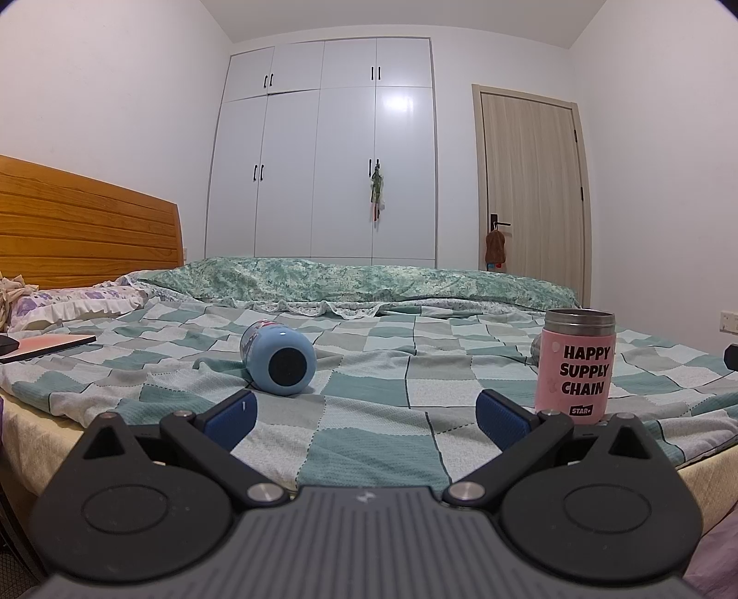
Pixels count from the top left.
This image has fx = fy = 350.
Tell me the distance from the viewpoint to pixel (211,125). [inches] Around 90.7 inches
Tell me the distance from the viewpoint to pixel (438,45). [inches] Around 86.9 inches
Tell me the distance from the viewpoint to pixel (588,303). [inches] Around 90.4 inches
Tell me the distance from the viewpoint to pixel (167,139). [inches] Around 70.8 inches
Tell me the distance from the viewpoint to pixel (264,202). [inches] Around 94.6 inches
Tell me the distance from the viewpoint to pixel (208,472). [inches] Around 2.6 inches
